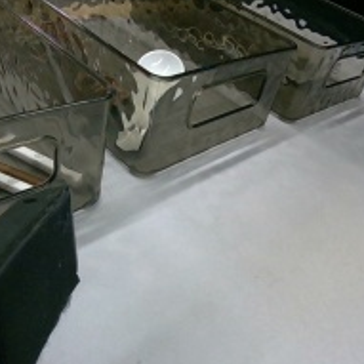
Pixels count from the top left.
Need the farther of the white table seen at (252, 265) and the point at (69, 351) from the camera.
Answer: the white table seen at (252, 265)
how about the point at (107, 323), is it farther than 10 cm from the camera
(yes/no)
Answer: yes
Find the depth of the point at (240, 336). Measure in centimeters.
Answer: 21 cm
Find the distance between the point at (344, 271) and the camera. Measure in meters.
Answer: 0.25 m
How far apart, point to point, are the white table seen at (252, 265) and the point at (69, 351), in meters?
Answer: 0.11 m
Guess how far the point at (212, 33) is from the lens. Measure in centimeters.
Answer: 40 cm
